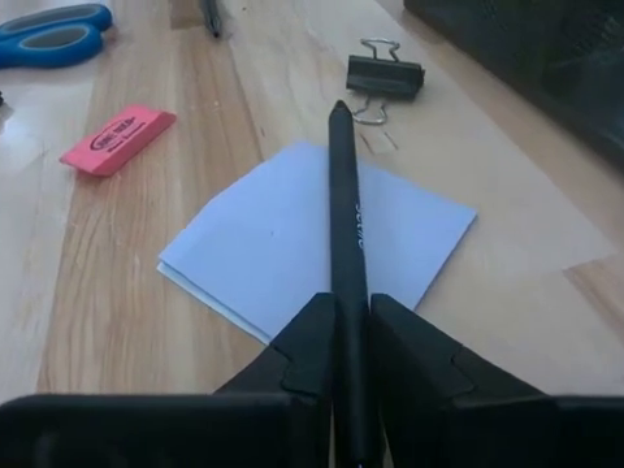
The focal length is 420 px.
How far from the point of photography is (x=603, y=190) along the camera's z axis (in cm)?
14.7

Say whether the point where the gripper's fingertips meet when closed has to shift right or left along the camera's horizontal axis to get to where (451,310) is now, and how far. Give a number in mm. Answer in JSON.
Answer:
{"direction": "right", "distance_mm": 30}

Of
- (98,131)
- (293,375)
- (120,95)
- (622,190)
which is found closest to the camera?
(293,375)

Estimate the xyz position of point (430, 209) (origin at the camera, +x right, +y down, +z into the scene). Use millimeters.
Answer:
(40, -8, 144)

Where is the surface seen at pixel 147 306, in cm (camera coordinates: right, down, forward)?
(-5.1, 2.2, 13.1)

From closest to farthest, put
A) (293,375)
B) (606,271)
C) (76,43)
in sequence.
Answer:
(293,375) < (606,271) < (76,43)

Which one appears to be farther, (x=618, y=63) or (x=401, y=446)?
(x=618, y=63)

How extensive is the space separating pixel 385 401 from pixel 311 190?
83 millimetres

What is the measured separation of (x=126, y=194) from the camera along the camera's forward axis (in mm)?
166

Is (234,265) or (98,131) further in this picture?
(98,131)

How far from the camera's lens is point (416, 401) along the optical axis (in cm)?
7.0

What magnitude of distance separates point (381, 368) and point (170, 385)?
0.193 ft

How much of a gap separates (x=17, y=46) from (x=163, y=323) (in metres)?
0.22

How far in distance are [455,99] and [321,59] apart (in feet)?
0.25

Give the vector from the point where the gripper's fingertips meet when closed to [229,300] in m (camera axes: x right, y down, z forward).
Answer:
(-0.035, 0.001, 0.018)

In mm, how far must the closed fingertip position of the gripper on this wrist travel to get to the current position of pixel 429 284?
29

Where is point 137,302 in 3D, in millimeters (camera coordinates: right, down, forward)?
(-55, 21, 132)

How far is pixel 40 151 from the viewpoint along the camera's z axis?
0.19 metres

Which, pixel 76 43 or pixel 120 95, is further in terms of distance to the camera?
pixel 76 43

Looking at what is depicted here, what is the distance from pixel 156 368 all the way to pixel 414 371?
78mm

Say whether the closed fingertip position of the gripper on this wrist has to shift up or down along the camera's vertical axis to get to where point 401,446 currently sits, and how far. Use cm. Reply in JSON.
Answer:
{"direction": "down", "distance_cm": 2.1}

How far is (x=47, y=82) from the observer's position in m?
0.23

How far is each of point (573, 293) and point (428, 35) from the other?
0.556 ft

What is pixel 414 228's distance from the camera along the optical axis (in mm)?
138

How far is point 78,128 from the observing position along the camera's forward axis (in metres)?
0.20

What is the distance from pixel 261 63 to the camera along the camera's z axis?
0.23 m

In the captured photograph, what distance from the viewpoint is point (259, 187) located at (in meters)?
0.16
